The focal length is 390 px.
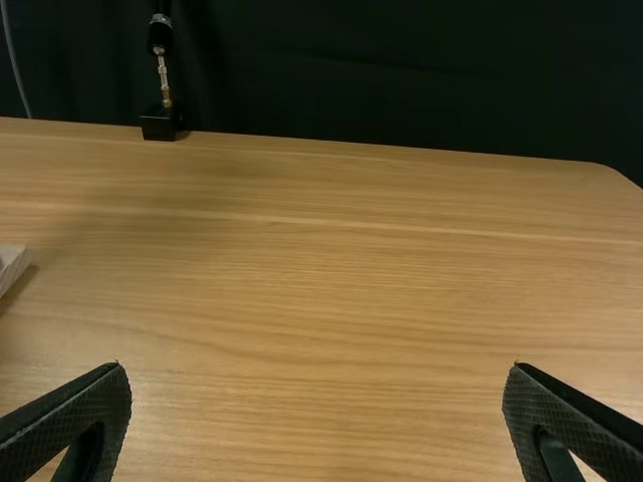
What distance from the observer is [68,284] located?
31.8 centimetres

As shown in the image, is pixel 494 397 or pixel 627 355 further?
pixel 627 355

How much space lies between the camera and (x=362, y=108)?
0.69 metres

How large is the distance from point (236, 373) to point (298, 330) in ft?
0.19

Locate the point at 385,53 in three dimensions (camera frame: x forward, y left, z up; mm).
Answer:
(635, -115, 310)

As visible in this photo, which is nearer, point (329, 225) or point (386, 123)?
point (329, 225)

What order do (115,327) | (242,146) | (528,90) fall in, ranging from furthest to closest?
(528,90)
(242,146)
(115,327)

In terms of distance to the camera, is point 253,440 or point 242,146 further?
point 242,146

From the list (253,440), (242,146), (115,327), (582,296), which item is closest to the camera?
(253,440)

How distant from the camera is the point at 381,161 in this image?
55.5 centimetres

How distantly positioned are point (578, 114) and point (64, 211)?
0.79 meters

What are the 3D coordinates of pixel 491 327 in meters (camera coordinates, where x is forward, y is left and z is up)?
(0.313, -0.142, -0.069)

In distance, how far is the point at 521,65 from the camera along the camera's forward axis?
631 mm

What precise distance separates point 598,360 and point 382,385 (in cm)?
17.2

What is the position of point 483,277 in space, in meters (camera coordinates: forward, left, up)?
(0.363, -0.158, -0.033)

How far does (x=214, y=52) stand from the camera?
25.57 inches

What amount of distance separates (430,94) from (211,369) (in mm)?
590

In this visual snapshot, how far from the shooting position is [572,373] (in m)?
0.28

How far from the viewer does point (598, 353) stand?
0.30 meters

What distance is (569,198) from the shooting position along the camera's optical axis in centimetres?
50.6

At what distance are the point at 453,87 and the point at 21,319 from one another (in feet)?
2.19

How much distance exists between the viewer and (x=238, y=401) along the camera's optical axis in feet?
0.81

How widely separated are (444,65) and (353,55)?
0.15m
